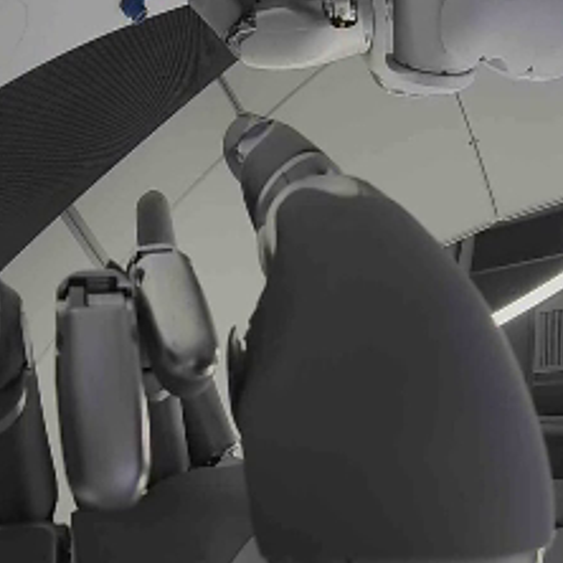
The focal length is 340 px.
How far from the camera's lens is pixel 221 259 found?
4.150 ft

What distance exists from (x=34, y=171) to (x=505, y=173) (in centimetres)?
142.7

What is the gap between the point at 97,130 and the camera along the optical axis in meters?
0.536

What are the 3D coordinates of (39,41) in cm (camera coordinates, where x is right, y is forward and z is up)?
(-18.7, 19.7, 15.1)

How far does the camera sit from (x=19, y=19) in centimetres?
15.8

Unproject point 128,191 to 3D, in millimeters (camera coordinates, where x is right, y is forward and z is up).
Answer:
(-599, 1231, 282)

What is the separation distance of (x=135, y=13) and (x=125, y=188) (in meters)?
1.091

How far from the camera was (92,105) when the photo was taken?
0.424 meters

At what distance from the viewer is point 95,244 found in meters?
1.241

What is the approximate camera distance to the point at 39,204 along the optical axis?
56.0 centimetres

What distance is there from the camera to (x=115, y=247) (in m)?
1.267

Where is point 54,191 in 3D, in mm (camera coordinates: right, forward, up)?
(-464, 591, 147)

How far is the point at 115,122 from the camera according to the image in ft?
1.942

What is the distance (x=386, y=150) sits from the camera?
1218 millimetres
